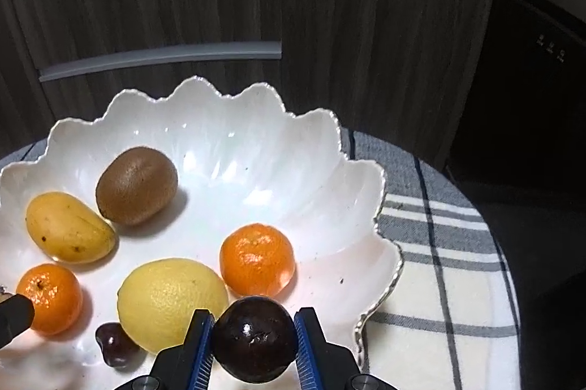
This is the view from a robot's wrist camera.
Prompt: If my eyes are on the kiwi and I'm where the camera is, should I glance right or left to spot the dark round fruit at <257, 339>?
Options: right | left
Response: right

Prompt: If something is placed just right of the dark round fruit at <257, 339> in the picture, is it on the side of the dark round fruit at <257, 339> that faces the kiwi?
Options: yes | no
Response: no

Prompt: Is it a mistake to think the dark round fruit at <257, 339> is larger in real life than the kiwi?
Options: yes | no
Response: yes

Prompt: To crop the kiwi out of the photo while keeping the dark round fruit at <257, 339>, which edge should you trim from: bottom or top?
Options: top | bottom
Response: top

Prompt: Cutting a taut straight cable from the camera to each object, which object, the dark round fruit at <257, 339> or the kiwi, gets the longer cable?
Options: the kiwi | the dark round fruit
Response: the kiwi

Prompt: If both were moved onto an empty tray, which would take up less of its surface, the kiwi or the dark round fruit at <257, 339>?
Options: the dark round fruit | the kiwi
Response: the dark round fruit

